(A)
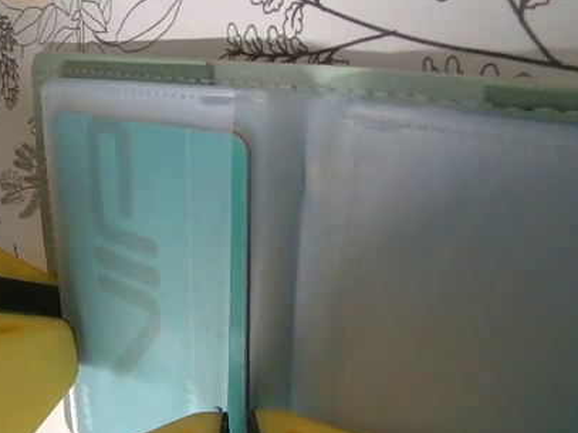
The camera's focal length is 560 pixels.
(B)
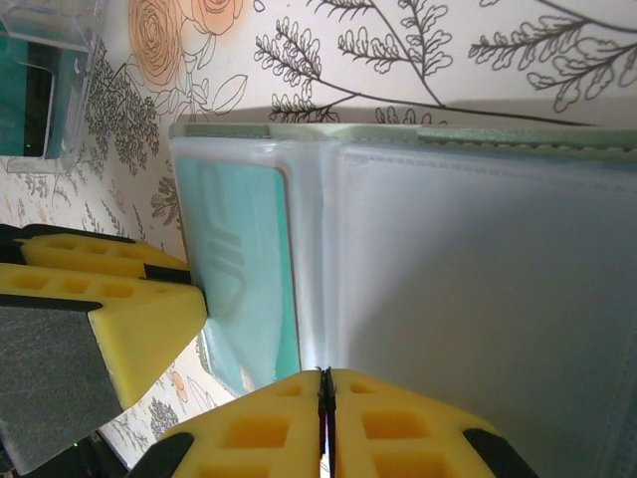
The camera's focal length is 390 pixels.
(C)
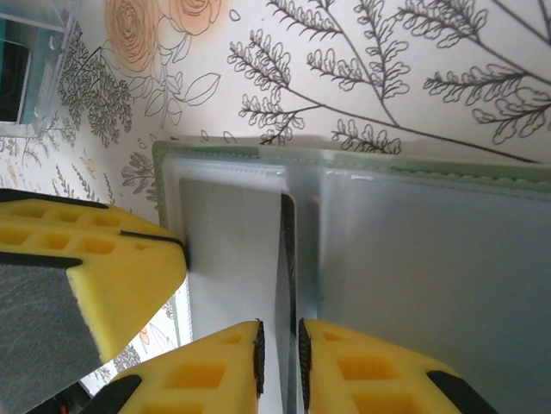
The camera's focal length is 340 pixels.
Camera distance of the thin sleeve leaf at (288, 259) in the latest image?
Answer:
approx. 10.4 centimetres
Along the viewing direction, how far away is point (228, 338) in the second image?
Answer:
approx. 14.4 centimetres
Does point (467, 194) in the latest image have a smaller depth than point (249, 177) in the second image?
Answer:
yes
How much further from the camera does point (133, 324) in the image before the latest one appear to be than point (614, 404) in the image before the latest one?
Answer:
approx. 5.1 centimetres
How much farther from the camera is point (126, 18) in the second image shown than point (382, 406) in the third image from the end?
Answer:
6.3 centimetres
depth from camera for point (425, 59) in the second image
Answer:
approx. 7.6 centimetres
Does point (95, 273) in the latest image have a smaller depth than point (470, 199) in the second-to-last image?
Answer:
no
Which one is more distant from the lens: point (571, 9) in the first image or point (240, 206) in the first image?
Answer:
point (240, 206) in the first image
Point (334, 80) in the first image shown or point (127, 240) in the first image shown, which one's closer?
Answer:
point (334, 80) in the first image shown
